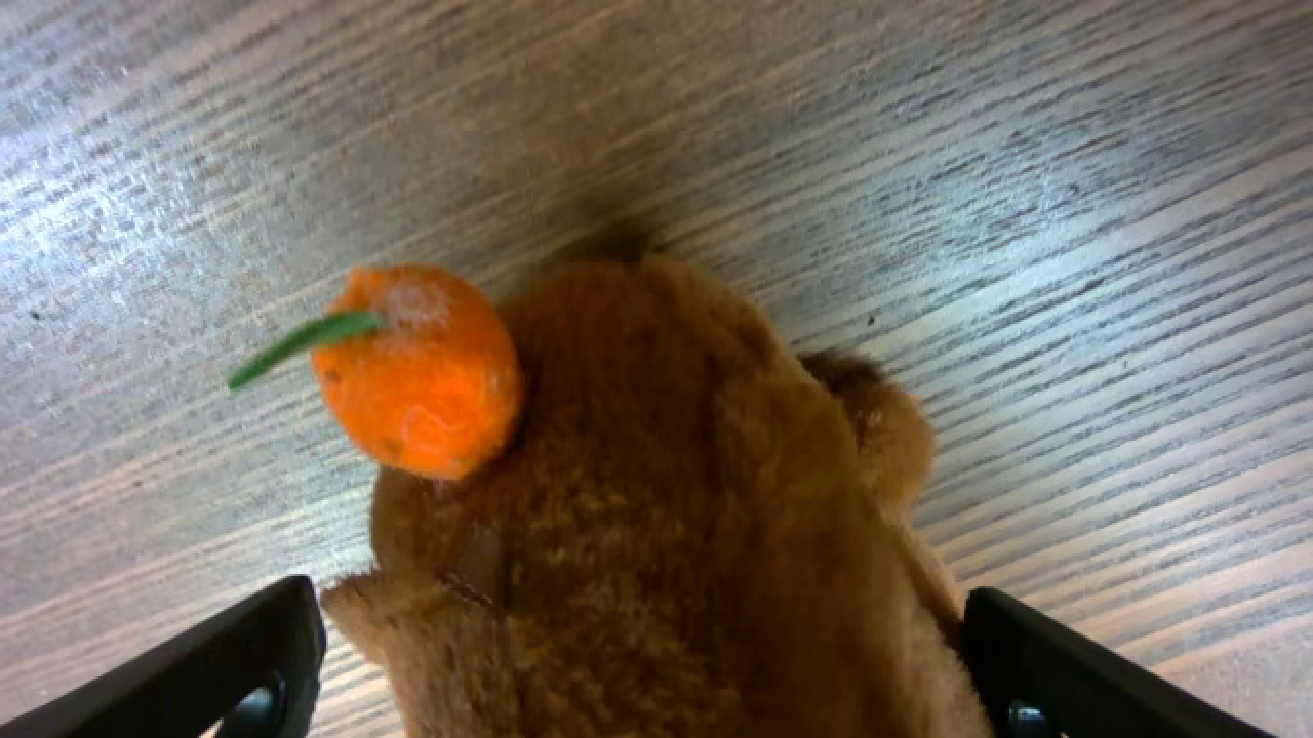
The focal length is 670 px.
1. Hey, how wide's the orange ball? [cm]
2.1
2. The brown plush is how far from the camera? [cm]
7.5
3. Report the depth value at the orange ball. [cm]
7.3
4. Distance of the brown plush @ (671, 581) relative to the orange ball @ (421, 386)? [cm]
3.5
